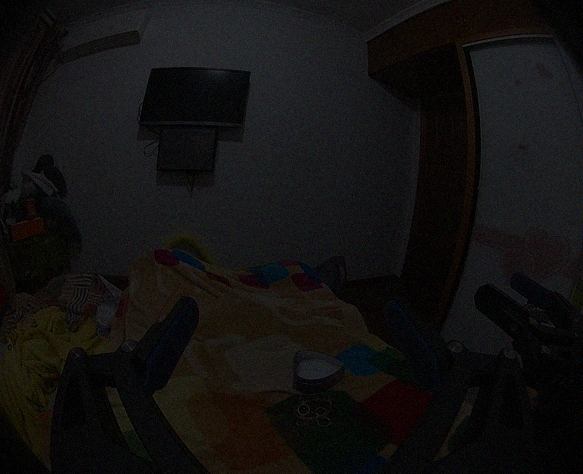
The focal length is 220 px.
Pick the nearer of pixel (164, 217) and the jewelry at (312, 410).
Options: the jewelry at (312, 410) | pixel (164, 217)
the jewelry at (312, 410)
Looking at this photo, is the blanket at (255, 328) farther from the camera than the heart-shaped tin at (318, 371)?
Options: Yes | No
Yes
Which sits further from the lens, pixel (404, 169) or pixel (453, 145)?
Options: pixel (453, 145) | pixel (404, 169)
pixel (404, 169)
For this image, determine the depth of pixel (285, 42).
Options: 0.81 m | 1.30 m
1.30 m
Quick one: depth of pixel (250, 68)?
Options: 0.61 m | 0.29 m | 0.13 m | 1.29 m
1.29 m
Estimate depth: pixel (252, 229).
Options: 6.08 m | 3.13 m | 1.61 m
1.61 m
